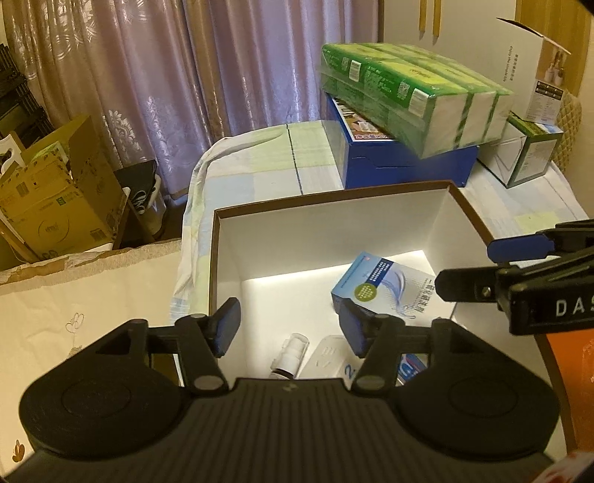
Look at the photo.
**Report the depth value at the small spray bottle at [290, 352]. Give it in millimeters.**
Estimated at 248 millimeters.

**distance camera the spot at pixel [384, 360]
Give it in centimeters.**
Estimated at 6.9 centimeters.

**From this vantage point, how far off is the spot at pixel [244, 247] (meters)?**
0.278 meters, roughly.

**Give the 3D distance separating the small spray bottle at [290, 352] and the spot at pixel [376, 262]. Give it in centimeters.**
I get 12.5 centimeters.

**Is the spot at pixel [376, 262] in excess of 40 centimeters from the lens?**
no

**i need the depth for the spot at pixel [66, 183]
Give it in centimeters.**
About 61.1 centimeters.

